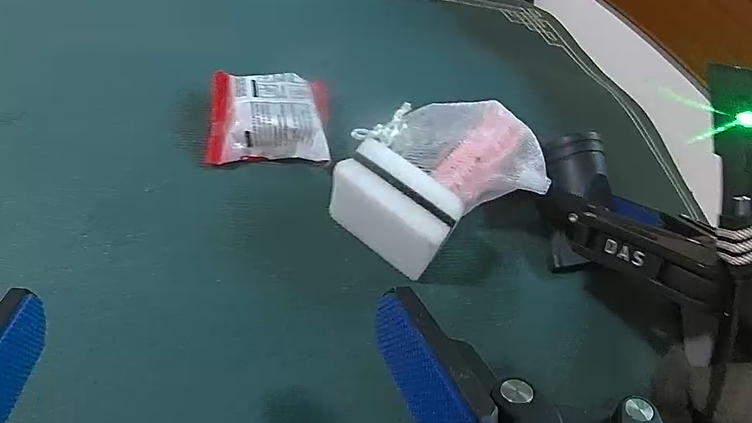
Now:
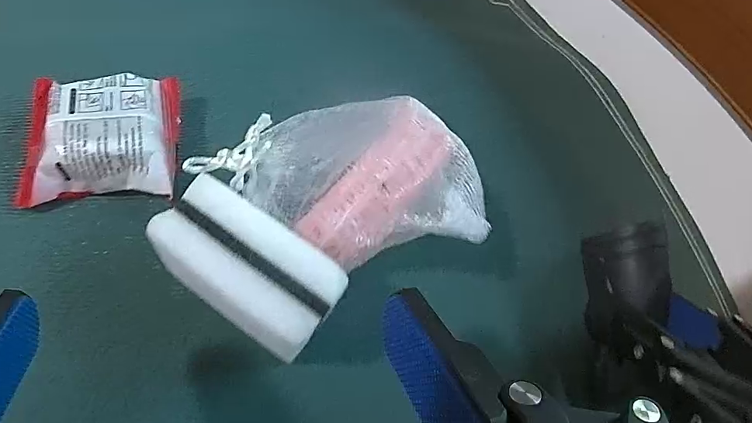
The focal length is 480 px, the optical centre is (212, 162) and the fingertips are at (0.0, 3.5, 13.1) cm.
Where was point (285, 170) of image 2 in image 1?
[412, 146]
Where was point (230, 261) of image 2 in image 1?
[393, 193]
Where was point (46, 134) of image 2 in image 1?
[233, 111]
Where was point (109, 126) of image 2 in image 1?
[285, 108]
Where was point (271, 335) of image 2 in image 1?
[421, 239]
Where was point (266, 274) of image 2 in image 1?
[417, 202]
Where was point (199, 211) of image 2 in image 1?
[370, 161]
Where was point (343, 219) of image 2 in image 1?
[452, 180]
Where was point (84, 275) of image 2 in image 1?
[266, 214]
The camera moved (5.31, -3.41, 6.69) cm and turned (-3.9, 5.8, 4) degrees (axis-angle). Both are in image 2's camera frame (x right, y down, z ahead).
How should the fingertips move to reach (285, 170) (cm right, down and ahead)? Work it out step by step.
Match in image 1: (412, 146)
Lens distortion: too large to triangulate
Estimated depth ≈ 14.9 cm
Right of the camera = (x − centre x) × depth / focal length = (285 − 212) × 14.9 / 480 = 2.3 cm
Down from the camera = (y − centre y) × depth / focal length = (170 − 162) × 14.9 / 480 = 0.2 cm
From the fingertips = (right, down, depth) − fingertips = (2.3, 0.2, 14.9) − (0.0, 3.5, 13.1) = (2.3, -3.3, 1.8) cm
Between the fingers? no
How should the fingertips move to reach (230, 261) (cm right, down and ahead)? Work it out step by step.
Match in image 1: (393, 193)
Lens distortion: small
Without the rotation = (393, 193) rotated by (3.9, -5.8, -4) degrees = (340, 149)
Parallax in y = 149 − 261 = -112 px
Pixels from centre = 149 − 162 = -13 px
Depth = (focal length × move down − pixels from centre × move ahead) / parallax = (480 × (-3.41) − (-13) × 6.69) / (-112) = (-1636.8 − (-86.97)) / (-112) = -1549.83 / (-112) = 13.8 cm
Right of the camera = (x − centre x) × depth / focal length = (230 − 212) × 13.8 / 480 = 0.5 cm
Down from the camera = (y − centre y) × depth / focal length = (261 − 162) × 13.8 / 480 = 2.8 cm
From the fingertips = (right, down, depth) − fingertips = (0.5, 2.8, 13.8) − (0.0, 3.5, 13.1) = (0.5, -0.7, 0.7) cm
Between the fingers? maybe
